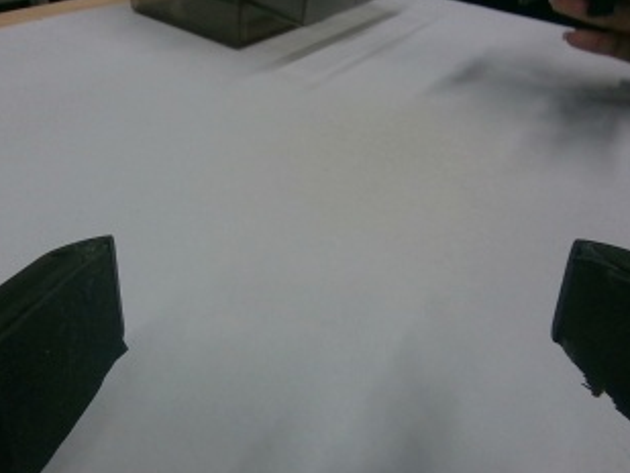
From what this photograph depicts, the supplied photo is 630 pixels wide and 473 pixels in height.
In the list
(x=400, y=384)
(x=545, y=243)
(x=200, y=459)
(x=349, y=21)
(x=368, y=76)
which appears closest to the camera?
(x=200, y=459)

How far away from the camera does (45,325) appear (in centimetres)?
6.5

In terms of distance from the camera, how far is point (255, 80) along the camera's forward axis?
0.331m

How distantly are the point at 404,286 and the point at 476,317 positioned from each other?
0.031 meters

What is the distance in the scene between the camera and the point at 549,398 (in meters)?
0.161

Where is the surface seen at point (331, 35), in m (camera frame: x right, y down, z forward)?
(0.015, -0.190, 0.419)

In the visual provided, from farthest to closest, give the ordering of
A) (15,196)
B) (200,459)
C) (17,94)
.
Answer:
(17,94) → (15,196) → (200,459)

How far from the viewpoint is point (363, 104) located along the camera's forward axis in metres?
0.319

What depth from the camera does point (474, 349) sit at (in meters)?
0.173

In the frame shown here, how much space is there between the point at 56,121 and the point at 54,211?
0.291ft

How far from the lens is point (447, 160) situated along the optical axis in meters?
0.275

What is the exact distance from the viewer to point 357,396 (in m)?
0.152

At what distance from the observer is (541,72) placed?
0.403 m

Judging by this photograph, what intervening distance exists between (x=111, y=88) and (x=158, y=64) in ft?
0.166

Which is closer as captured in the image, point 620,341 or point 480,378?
point 620,341

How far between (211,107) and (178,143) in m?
0.049

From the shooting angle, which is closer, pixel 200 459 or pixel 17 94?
pixel 200 459

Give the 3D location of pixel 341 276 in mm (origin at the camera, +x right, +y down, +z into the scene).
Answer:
(11, 17, 193)

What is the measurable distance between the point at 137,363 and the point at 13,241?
0.087 meters

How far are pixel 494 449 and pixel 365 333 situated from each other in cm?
5.7

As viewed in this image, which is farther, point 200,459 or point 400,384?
point 400,384

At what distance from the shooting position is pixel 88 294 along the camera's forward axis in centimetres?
7.6

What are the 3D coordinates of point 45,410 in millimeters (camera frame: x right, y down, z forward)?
(-41, 27, 65)
